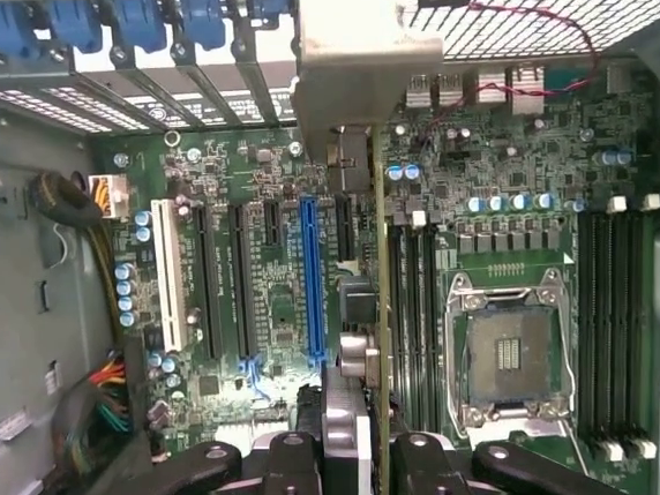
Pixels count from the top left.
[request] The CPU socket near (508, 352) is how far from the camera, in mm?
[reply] About 274 millimetres
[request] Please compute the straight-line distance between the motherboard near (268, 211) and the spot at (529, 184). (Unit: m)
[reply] About 0.154 metres
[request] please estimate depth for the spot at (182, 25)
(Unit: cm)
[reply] About 14.7 centimetres
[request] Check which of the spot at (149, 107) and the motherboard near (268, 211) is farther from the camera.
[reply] The motherboard near (268, 211)
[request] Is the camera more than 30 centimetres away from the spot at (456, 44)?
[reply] No
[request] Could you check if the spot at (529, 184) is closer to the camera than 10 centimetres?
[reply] No
